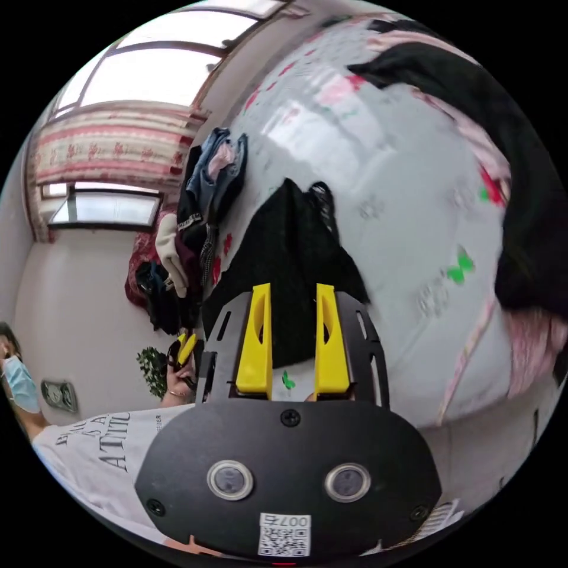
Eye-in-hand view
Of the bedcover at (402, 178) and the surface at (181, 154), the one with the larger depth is the surface at (181, 154).
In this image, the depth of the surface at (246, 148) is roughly 56 cm.
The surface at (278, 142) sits 39 cm from the camera.
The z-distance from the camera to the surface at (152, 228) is 136 cm.
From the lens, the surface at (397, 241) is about 17 cm away.
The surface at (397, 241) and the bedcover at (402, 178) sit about 9 cm from each other.
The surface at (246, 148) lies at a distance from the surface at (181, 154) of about 120 cm.
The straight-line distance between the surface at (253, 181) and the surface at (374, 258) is 48 cm.
